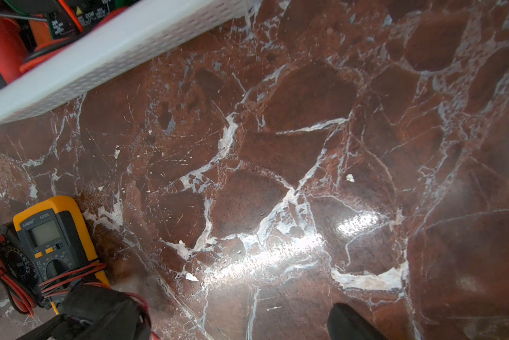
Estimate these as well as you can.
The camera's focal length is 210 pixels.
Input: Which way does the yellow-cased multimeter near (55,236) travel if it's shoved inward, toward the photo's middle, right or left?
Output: right
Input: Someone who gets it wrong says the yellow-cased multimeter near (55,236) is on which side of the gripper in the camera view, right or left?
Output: right
